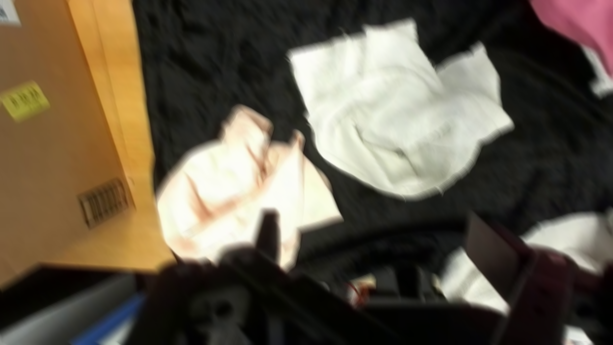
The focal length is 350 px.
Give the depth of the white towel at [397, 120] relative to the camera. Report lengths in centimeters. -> 35.5 cm
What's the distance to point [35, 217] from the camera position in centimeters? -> 36.4 cm
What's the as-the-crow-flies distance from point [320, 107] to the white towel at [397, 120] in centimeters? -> 8.6 cm
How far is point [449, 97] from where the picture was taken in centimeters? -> 34.7 cm
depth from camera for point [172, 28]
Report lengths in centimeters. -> 42.1 cm
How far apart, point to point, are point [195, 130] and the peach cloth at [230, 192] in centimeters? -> 11.2 cm
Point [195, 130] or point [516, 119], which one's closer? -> Point [516, 119]
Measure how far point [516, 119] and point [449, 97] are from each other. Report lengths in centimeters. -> 9.8 cm
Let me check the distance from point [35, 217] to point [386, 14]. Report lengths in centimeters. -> 42.6 cm
